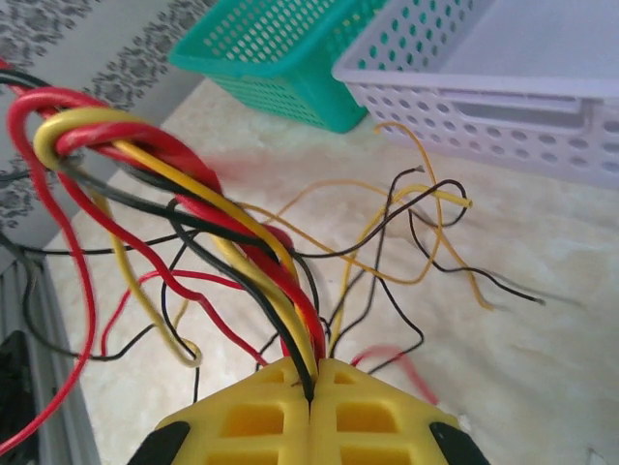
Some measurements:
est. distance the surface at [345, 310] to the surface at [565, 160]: 154 millimetres
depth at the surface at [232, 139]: 471 millimetres
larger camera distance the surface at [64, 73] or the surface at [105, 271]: The surface at [64, 73]
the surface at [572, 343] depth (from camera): 179 millimetres
